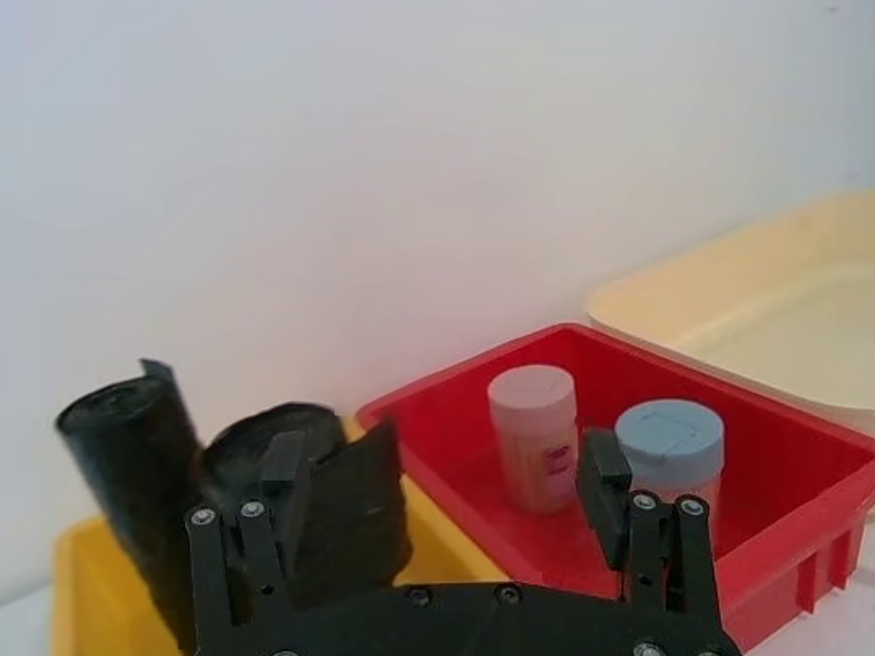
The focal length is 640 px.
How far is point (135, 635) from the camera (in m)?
0.360
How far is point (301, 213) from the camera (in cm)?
42.5
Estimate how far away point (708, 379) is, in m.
0.393
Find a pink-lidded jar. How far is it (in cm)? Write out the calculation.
Pixel: (530, 397)
Edge pixels: (530, 365), (537, 511)
Size in pixels = √((537 − 530)² + (511 − 365)²) = 146 px
Physical size ≈ 9.3 cm
Depth = focal length × physical size / size in pixels = 640 × 9.3 / 146 = 40.8 cm
